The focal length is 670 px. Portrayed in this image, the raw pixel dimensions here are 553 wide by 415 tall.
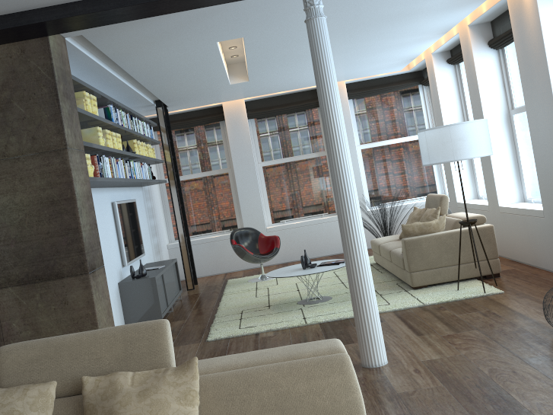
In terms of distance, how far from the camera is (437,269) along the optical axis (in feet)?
25.0

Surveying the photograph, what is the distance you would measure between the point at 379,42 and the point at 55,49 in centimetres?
465

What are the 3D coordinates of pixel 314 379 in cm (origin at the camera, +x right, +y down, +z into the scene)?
(16, 72, 286)

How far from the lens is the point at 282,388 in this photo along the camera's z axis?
2.85 metres

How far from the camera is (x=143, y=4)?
15.8ft

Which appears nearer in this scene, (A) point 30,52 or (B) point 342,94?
(A) point 30,52

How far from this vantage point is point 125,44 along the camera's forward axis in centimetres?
632

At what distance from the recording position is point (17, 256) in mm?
5254

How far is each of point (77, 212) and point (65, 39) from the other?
1599mm

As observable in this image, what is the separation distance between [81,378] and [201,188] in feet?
31.5

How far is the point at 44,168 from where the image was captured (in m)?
5.23

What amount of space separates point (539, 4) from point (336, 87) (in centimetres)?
287

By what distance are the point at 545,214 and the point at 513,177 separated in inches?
57.2

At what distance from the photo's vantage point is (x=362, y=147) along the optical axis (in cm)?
1239

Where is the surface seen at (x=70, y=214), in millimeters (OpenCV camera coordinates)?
(-1630, 55, 5253)

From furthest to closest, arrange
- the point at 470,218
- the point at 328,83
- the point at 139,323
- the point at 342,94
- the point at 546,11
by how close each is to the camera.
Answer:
the point at 342,94
the point at 470,218
the point at 546,11
the point at 328,83
the point at 139,323

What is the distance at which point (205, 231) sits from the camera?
12.4 meters

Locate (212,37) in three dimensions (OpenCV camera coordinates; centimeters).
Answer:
(-64, -170, 671)

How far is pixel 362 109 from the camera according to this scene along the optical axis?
40.7ft

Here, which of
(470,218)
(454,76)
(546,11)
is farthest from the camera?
(454,76)

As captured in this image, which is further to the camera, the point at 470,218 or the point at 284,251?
the point at 284,251

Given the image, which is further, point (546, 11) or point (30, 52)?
point (546, 11)

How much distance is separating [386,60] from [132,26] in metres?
5.52
